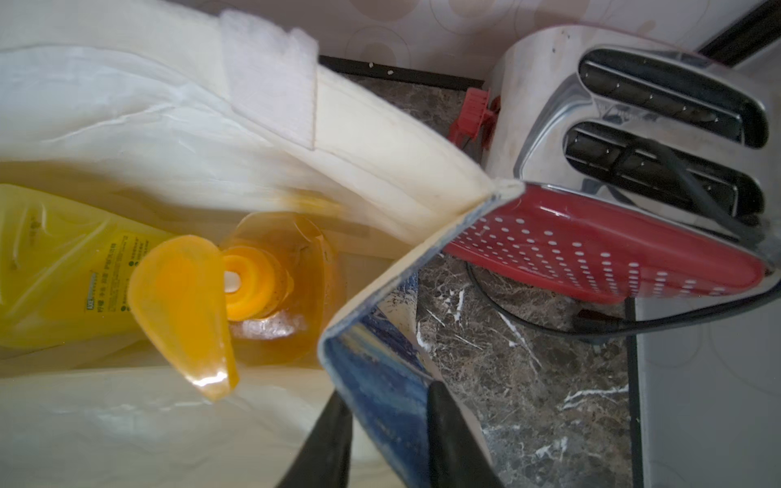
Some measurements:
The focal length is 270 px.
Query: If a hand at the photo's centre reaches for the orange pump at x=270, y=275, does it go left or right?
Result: Left
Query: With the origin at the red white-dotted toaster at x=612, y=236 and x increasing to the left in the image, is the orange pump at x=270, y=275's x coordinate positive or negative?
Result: Positive
